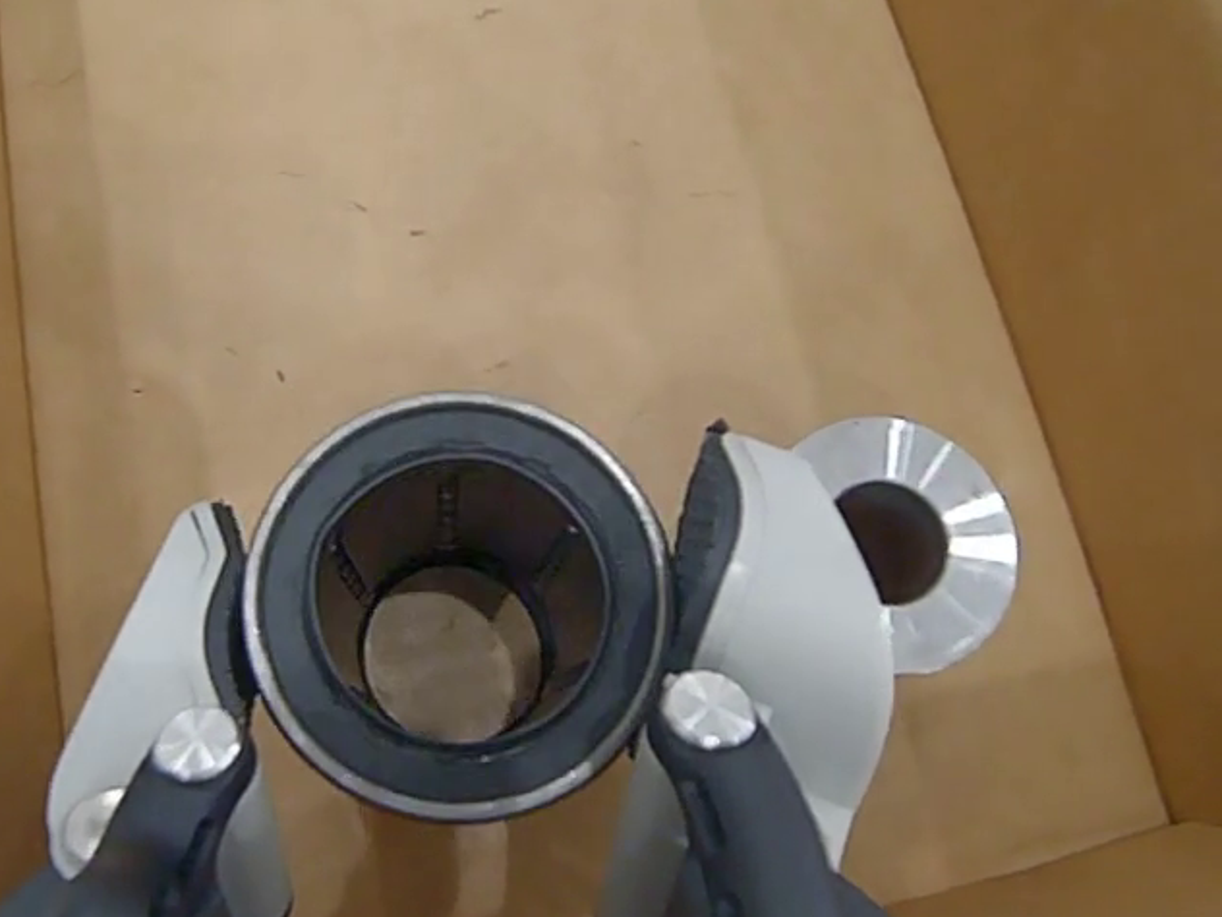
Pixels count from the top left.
closer: the flange or the bearing: the bearing
the bearing - width: 4.8cm
